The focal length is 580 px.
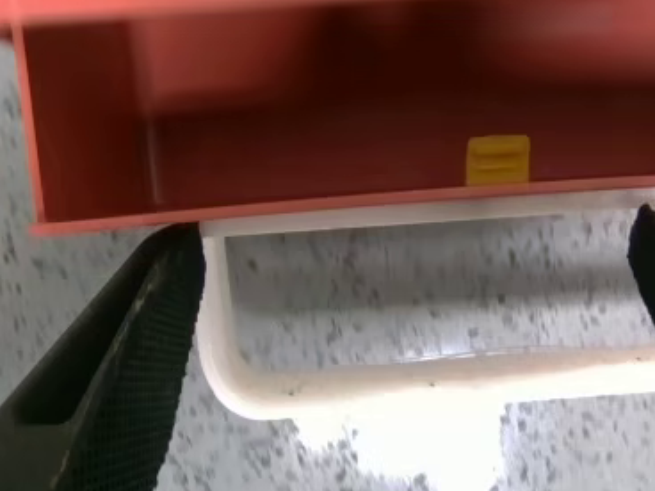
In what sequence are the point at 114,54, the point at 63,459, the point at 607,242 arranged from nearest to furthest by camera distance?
the point at 63,459
the point at 114,54
the point at 607,242

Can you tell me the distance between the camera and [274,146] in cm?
16.6

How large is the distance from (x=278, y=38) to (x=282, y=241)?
0.197 ft

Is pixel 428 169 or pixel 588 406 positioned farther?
pixel 588 406

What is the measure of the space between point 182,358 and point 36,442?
36mm

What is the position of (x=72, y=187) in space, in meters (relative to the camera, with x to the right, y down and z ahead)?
(-0.054, -0.012, 0.126)

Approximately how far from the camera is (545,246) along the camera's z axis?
179mm

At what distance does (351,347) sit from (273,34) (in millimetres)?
98

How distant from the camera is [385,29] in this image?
6.48 inches

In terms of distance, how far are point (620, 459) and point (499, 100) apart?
0.13m

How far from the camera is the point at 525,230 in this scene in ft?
0.59

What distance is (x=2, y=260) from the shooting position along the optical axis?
189 millimetres

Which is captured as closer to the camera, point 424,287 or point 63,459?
point 63,459

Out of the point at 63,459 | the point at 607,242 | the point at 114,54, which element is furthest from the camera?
the point at 607,242

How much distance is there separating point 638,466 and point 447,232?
10.5 cm

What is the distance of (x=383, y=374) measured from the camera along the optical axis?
0.15m

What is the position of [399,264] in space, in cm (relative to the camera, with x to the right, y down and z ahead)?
(2.3, 0.6, 18.2)

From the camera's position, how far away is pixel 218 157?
168mm

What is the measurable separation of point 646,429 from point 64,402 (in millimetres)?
183

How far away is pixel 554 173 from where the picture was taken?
0.16 meters

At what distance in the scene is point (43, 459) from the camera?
66 mm

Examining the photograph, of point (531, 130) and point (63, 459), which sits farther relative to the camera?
point (531, 130)

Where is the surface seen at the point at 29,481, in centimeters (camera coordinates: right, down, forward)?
(-3.2, 2.5, 6.3)
